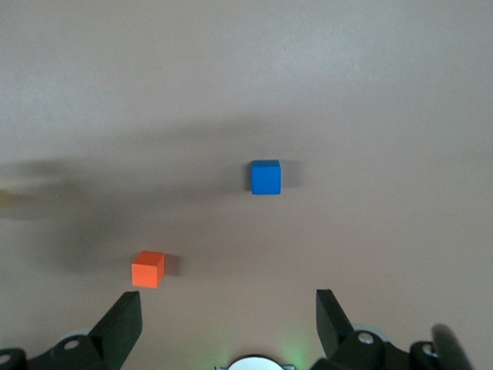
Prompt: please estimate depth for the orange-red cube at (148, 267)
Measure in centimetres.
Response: The orange-red cube at (148, 267) appears at a camera distance of 56.9 centimetres.

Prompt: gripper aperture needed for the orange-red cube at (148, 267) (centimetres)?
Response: Width-wise, the orange-red cube at (148, 267) comes in at 6.4 centimetres.

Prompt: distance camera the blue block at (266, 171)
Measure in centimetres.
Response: The z-distance from the camera to the blue block at (266, 171) is 50.0 centimetres.

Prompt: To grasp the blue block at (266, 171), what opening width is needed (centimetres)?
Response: The width of the blue block at (266, 171) is 4.9 centimetres.

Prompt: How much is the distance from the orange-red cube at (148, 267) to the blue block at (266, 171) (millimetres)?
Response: Taking depth into account, the orange-red cube at (148, 267) and the blue block at (266, 171) are 294 millimetres apart.

